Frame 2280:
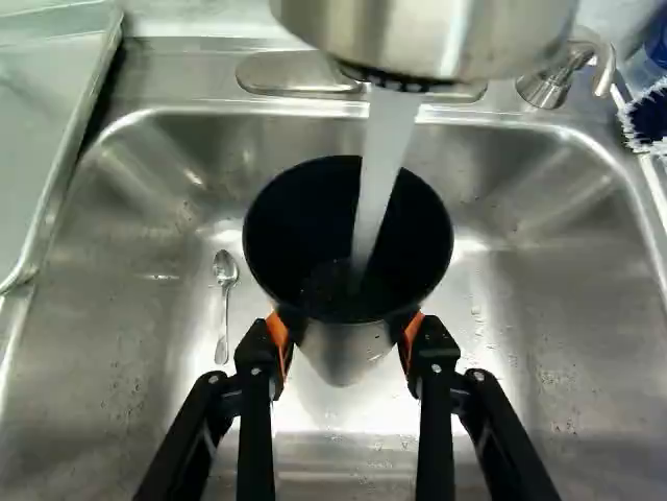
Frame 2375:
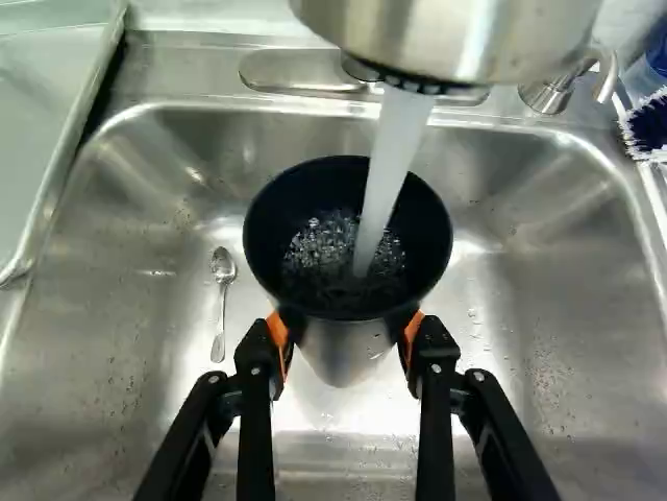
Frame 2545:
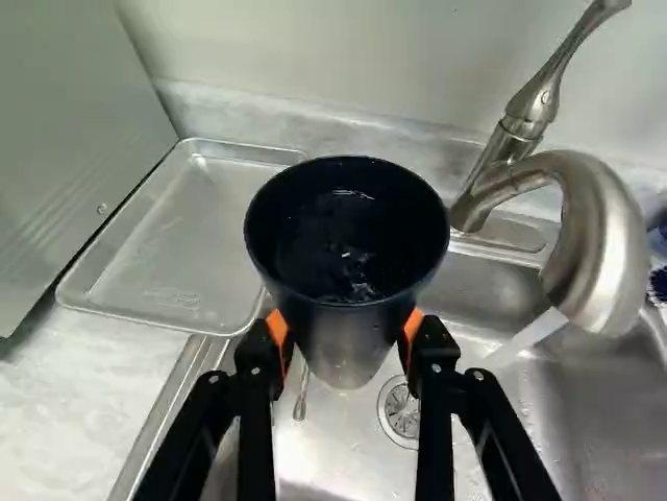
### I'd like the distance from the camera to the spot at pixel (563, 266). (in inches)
6

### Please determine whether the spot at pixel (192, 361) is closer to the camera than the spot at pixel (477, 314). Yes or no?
yes

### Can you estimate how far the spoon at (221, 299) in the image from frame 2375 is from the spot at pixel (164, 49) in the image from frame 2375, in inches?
12

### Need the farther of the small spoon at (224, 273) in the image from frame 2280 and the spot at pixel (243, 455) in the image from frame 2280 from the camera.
small spoon at (224, 273) in the image from frame 2280

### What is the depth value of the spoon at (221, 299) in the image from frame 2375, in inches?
15

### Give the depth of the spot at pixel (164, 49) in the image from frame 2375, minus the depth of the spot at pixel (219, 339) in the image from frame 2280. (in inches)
-5

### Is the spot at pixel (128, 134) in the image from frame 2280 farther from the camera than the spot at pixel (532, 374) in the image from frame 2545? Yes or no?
no

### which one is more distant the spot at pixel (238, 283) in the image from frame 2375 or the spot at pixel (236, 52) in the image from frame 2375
spot at pixel (238, 283) in the image from frame 2375

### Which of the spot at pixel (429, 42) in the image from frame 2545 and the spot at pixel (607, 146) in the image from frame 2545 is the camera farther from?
spot at pixel (607, 146) in the image from frame 2545

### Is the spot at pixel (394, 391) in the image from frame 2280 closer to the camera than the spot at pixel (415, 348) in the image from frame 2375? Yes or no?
no

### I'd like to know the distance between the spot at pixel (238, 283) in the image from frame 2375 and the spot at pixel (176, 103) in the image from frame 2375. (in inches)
10

